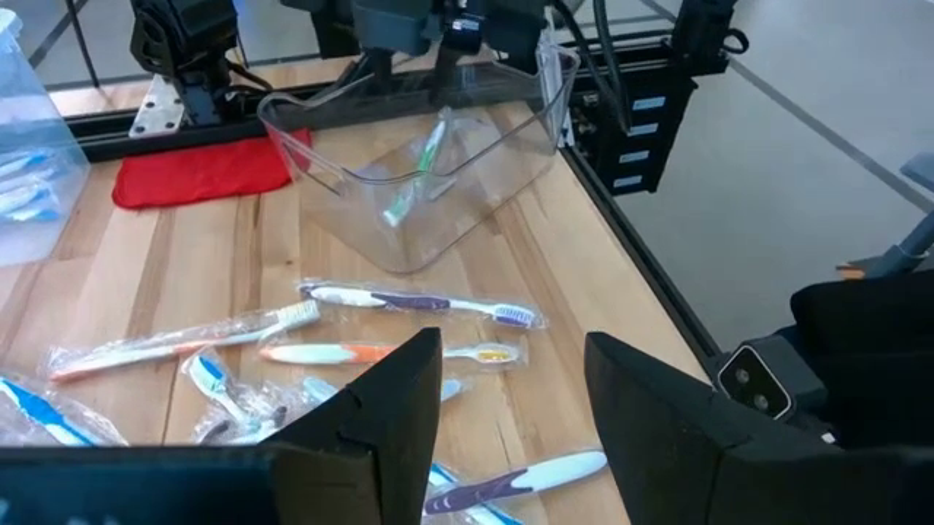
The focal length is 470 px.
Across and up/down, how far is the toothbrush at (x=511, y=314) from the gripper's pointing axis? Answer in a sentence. Aligning the claw with the toothbrush at (x=511, y=314) in the gripper frame takes 0.019 m right and 0.100 m down.
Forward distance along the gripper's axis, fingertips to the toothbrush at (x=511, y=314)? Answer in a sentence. Measured along the approach axis, the fingertips are short of the toothbrush at (x=511, y=314) by 0.226 m.
